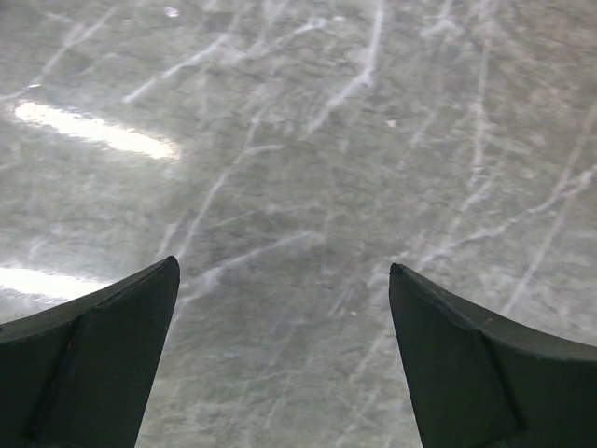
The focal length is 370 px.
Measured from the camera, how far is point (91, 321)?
8.8cm

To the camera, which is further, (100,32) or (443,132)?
(443,132)

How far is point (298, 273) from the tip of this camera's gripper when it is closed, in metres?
0.14

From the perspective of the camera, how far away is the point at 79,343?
3.28 inches

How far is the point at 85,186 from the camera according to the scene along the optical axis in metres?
0.23

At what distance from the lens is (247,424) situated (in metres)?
0.28

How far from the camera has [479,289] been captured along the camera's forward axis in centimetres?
34.0

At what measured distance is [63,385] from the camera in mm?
78

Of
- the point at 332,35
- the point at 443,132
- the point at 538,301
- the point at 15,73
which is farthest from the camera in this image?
the point at 538,301

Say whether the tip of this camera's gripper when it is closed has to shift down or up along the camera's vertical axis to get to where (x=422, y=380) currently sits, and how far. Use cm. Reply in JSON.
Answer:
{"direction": "down", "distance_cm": 2.9}

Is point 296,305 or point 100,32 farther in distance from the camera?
point 296,305

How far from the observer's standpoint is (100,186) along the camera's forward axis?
0.23 metres

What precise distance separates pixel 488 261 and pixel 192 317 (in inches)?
10.54

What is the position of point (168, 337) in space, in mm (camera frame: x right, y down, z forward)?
(-91, 79, 258)

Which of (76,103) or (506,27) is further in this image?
(506,27)

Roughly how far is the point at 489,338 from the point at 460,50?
1.004 feet

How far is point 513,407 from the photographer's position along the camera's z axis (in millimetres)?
64

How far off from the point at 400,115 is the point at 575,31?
209 mm

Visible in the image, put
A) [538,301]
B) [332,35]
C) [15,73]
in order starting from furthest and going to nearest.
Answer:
1. [538,301]
2. [332,35]
3. [15,73]

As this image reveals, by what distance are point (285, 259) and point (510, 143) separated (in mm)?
236

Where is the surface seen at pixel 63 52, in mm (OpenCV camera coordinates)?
(-143, -106, 221)

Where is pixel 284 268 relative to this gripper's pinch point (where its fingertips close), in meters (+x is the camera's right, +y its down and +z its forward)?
(-0.003, 0.014, 0.130)

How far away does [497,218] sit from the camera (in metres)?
0.34

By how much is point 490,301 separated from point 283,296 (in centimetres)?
20.6

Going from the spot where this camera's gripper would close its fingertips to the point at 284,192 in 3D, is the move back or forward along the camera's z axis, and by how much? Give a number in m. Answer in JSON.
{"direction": "forward", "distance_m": 0.124}

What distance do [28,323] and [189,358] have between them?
196mm

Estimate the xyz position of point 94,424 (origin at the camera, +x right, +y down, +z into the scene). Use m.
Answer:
(-0.051, 0.049, 0.090)
